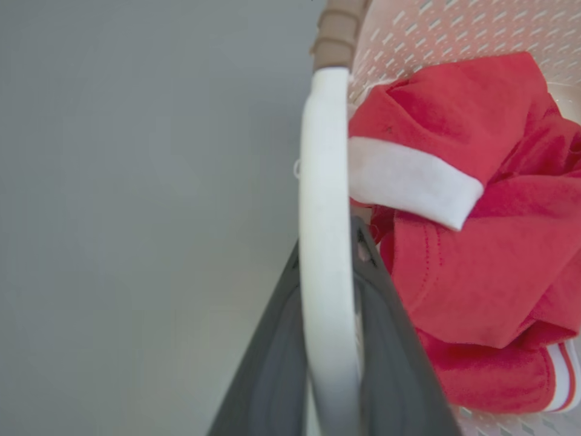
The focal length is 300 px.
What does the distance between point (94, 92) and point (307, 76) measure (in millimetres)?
153

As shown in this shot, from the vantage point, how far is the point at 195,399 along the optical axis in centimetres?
24.6

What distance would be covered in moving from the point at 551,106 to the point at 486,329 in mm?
154

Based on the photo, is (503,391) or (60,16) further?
(60,16)

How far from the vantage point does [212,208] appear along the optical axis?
0.23m

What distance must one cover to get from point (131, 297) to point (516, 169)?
0.28 meters

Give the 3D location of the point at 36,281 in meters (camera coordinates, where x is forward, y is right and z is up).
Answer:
(0.234, -0.187, -0.047)

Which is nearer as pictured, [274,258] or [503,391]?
[503,391]

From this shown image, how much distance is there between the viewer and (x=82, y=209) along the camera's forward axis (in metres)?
0.23

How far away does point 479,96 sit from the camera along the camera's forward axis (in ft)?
0.43

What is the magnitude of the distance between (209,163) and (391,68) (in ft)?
0.47

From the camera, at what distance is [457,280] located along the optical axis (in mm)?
104

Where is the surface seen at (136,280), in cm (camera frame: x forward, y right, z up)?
(23.5, -11.5, -4.6)

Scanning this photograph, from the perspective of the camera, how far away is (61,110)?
221mm

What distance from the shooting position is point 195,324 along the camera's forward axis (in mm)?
240

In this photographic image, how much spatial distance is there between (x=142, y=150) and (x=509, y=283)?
0.780 feet

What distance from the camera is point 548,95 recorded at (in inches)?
6.11

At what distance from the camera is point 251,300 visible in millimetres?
238

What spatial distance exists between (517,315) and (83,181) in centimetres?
27.3

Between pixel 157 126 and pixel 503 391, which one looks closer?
pixel 503 391

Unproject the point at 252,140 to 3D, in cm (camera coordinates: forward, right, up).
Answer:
(22.5, -2.8, 5.9)
